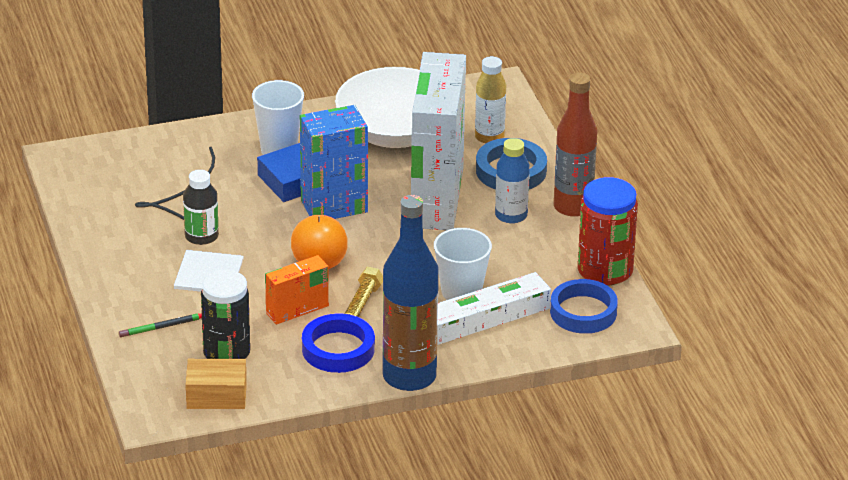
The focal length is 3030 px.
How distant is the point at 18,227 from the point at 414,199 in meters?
2.091

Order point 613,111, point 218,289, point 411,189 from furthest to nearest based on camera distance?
point 613,111, point 411,189, point 218,289

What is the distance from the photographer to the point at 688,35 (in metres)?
6.600

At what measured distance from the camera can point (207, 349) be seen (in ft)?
13.977

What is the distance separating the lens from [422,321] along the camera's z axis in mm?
4161

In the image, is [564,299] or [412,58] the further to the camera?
[412,58]

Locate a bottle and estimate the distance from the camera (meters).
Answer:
(490, 102), 4.660 meters

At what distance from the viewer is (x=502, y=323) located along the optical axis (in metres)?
4.351

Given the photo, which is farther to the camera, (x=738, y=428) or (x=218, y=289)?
(x=738, y=428)

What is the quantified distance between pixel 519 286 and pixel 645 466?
1.193 m

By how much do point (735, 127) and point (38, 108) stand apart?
4.784 ft

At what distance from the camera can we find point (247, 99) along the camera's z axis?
6.384m

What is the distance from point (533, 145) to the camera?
4664 mm

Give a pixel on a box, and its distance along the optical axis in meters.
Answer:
(438, 137), 4.426 meters

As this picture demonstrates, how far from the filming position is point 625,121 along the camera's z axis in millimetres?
6337

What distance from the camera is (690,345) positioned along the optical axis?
5.751 meters

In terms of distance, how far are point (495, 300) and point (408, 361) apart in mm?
201

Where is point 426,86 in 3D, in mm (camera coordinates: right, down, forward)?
(4, -226, 4455)

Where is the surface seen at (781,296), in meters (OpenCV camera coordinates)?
(0.693, 0.109, 5.874)
